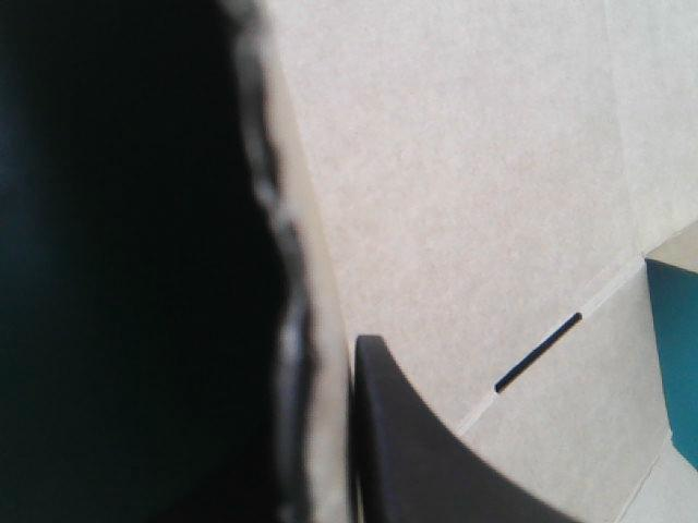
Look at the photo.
Measured from the camera, pixel (x=433, y=408) is 209 mm away.
Pixel (x=392, y=400) appears at a camera distance of 88 mm.
The camera sees pixel (x=623, y=494) at a depth of 303 mm.
The distance separating pixel (x=452, y=37) and pixel (x=623, y=494) is roughly 268 mm.
From the lens, pixel (x=452, y=37) is about 194 mm away.
The z-distance from the camera to pixel (x=544, y=489) is 259 mm.
